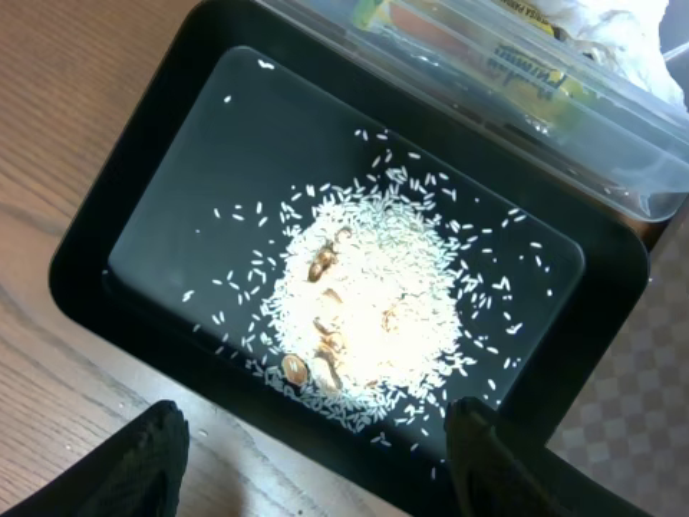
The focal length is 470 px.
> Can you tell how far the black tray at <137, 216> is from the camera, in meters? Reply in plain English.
I'd estimate 0.266m.
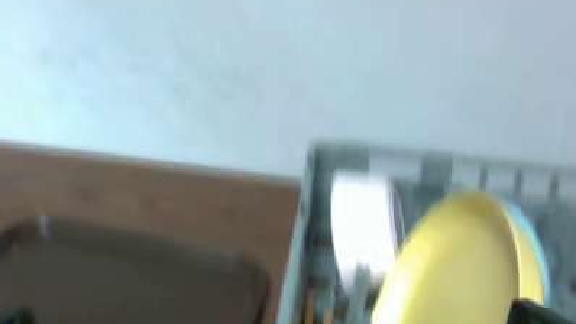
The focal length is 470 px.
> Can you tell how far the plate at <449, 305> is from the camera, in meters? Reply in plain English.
I'd estimate 0.327m.
